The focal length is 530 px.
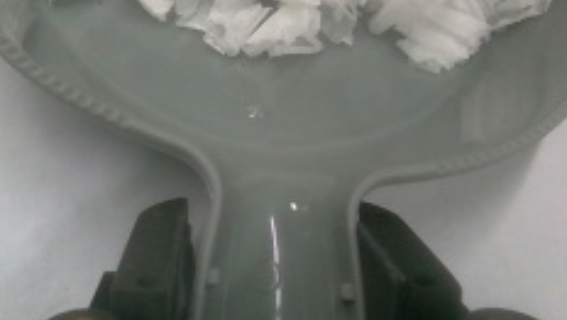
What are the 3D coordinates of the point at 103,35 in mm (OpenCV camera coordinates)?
(-44, -30, 128)

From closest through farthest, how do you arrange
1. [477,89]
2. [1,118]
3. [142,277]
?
1. [142,277]
2. [1,118]
3. [477,89]

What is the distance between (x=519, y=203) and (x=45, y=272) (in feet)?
0.445

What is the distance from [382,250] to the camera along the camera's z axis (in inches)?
3.28

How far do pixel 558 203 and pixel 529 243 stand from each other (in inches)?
0.76

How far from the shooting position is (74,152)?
114 millimetres

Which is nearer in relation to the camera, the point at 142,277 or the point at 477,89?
the point at 142,277

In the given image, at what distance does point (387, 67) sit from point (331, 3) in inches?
0.88

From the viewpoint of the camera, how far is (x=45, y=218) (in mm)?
117

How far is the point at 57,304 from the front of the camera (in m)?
0.109

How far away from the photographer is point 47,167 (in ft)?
0.404

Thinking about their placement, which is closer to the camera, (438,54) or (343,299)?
(343,299)

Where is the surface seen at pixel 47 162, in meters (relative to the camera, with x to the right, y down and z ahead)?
(-0.057, 0.000, 0.122)

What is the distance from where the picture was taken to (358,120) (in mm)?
135

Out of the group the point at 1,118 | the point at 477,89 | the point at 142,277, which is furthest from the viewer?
the point at 477,89

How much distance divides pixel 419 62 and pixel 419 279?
0.283ft

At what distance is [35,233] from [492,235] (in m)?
0.123

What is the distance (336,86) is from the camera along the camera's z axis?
0.139 metres

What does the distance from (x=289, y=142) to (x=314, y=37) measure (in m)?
0.034

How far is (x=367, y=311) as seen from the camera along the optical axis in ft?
0.270

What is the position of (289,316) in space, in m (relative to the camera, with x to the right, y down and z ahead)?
(0.001, 0.024, 0.081)

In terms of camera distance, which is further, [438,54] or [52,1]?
[438,54]

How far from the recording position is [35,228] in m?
0.116
